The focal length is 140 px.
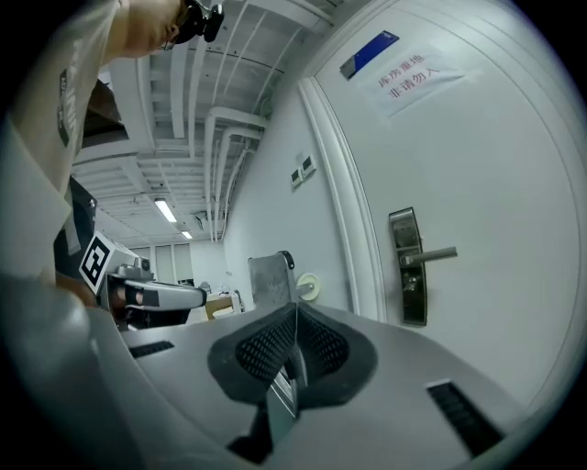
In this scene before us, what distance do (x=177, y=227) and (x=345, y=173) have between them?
424.9 cm

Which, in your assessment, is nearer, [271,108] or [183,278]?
[271,108]

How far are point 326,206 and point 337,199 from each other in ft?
0.315

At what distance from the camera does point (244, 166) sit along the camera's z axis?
1791mm

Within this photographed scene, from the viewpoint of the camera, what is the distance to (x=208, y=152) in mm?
1225

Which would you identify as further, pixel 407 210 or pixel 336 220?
pixel 336 220

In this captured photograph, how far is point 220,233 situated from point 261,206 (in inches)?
122.11

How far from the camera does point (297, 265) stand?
79.3 centimetres

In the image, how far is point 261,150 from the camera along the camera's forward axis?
1.200 meters

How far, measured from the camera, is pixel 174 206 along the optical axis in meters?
2.603

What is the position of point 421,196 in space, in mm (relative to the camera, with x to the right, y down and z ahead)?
(325, -98, 278)

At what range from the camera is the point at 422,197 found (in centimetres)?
27.7

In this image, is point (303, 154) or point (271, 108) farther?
point (271, 108)

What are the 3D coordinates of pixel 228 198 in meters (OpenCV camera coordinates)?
(-1.237, -0.669, 2.377)

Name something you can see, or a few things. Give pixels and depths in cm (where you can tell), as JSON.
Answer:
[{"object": "key", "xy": [408, 285], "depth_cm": 30.7}, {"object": "paper notice", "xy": [412, 77]}]

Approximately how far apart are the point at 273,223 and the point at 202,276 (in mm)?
3637

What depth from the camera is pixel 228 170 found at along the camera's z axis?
1.911m

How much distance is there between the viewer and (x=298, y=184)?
0.730 metres
